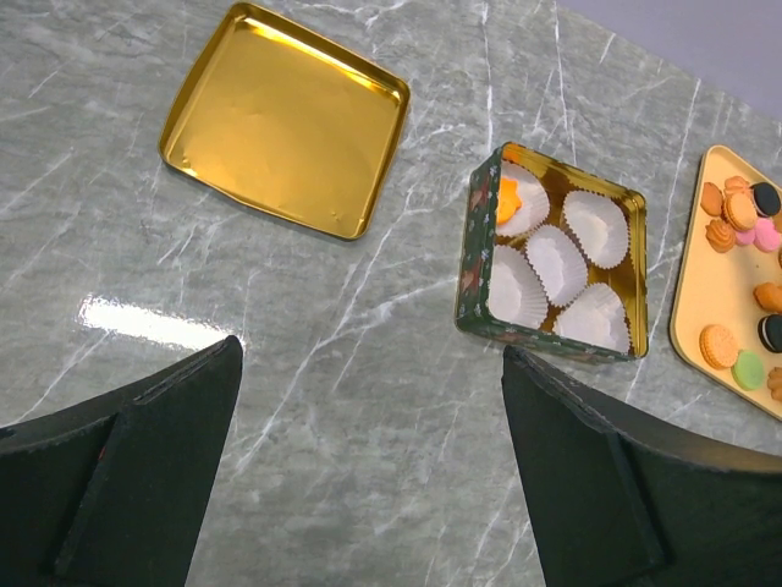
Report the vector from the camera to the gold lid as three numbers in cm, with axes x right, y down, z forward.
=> -8.8, -15.7, 41.6
